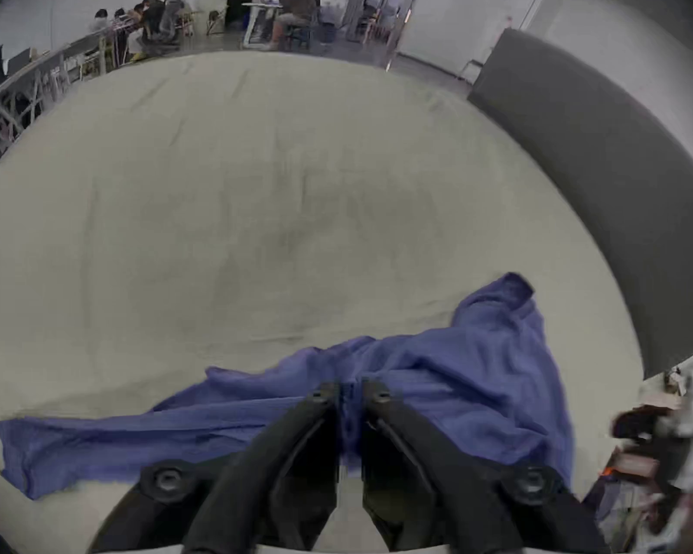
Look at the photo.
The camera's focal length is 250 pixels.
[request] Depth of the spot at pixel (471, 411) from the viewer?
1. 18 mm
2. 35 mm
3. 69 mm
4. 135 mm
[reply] 4. 135 mm
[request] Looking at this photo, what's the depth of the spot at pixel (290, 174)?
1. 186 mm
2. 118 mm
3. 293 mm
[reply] 3. 293 mm
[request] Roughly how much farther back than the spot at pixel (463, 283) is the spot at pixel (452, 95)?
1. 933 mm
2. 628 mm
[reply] 2. 628 mm
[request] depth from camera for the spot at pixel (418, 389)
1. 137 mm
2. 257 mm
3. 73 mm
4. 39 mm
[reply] 1. 137 mm
